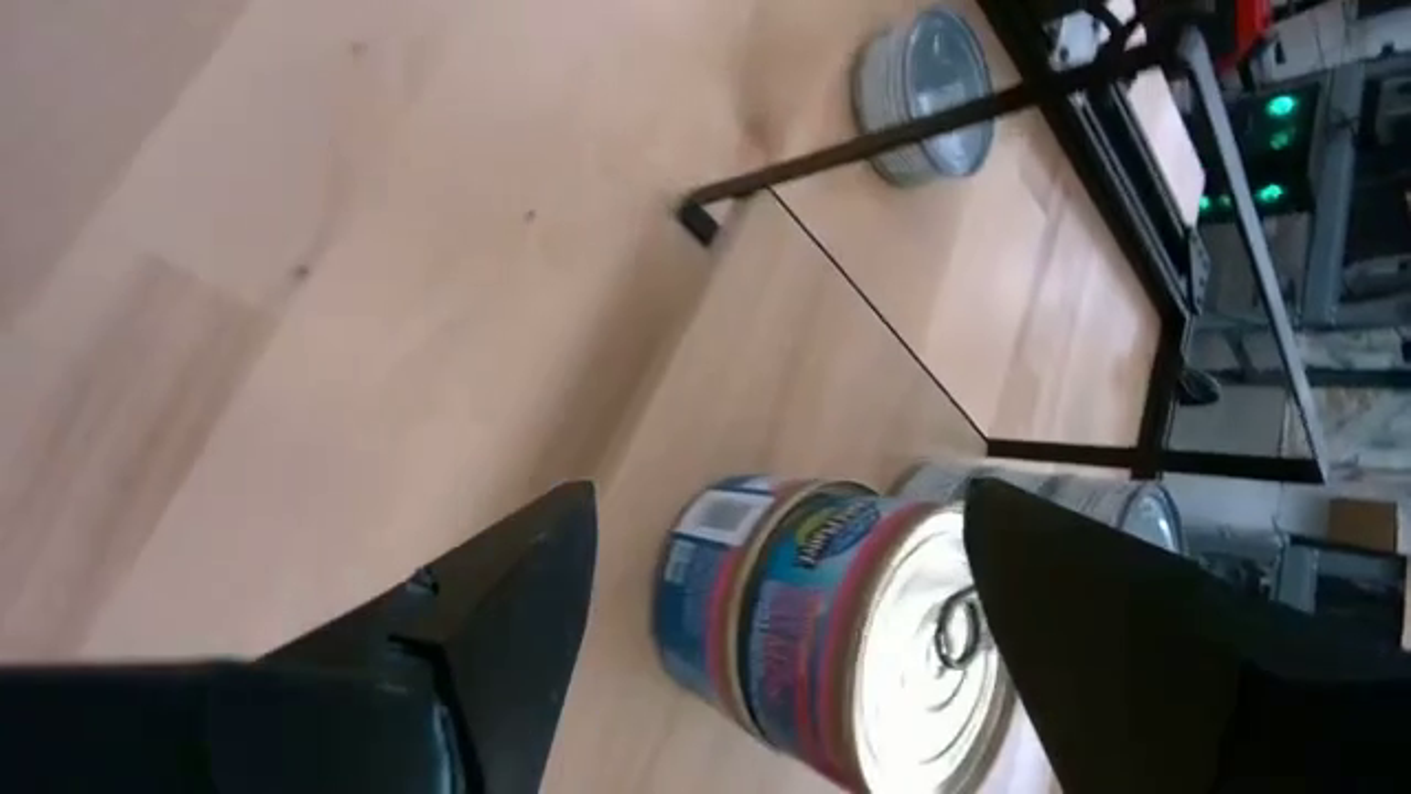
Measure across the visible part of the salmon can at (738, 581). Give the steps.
Real size ≈ 7.3 cm
Opposite edges: (688, 686), (787, 479)
Size in pixels = √((787 - 688)² + (686 - 479)²) = 229 px
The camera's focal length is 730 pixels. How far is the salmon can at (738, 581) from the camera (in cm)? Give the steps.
Depth = focal length · real size / size in pixels = 730 · 7.3 / 229 = 23.3 cm
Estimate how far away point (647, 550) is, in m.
0.23
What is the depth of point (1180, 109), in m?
0.67
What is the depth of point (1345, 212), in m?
2.90
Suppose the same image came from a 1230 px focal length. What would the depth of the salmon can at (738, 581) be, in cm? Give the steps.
Depth = focal length · real size / size in pixels = 1230 · 7.3 / 229 = 39.2 cm
